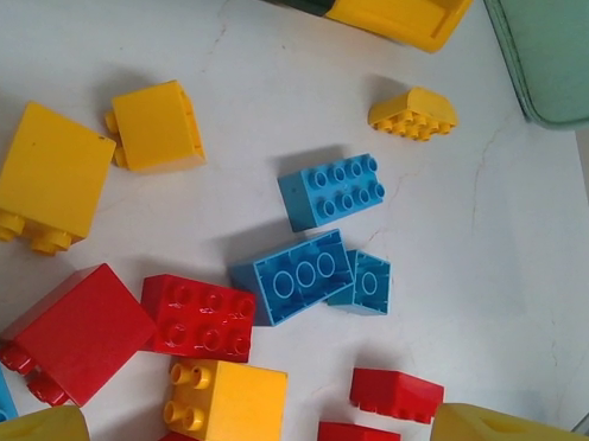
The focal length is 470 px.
Which way, left or right, should the view swing so the shot moves off the small blue brick seen at (323, 193) and onto the yellow cube seen at (225, 403)?
A. right B. left
B
After mirroring the image left-to-right, would the yellow cube seen at (225, 403) sit to the right or left of the small blue brick seen at (323, 193)?
A. right B. left
A
